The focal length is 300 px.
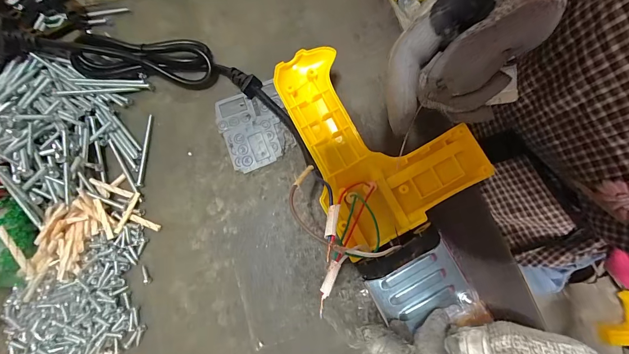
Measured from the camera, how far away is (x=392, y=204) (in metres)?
0.227

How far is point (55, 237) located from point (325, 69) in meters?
0.237

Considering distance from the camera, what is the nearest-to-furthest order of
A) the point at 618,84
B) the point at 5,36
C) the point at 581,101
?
1. the point at 618,84
2. the point at 581,101
3. the point at 5,36

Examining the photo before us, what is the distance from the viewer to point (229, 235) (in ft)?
0.780

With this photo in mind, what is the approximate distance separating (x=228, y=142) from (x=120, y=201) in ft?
0.321

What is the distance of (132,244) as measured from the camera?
23.5 centimetres

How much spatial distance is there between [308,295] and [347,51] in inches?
8.13

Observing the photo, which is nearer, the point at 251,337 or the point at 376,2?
the point at 251,337

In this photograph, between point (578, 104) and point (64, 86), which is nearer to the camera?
point (578, 104)

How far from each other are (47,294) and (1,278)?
3.3 cm

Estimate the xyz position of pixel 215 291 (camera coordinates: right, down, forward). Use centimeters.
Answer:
(-7.5, 8.7, 22.9)

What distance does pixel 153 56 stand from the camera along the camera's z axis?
0.255m

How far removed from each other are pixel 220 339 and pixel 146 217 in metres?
0.111

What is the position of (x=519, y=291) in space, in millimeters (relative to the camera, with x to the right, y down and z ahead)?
(144, 80, 212)

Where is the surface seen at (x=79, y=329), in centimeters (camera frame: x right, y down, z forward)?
(-17.0, 11.0, 21.7)

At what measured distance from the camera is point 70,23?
267mm

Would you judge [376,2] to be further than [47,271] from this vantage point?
Yes

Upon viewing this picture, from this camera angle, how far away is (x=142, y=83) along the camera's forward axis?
0.264 metres

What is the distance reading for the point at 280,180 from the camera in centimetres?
24.4

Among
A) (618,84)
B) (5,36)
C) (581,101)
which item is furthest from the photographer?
(5,36)

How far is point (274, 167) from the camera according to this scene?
248 mm

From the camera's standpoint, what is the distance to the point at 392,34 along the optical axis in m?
0.266

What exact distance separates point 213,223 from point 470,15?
223 mm
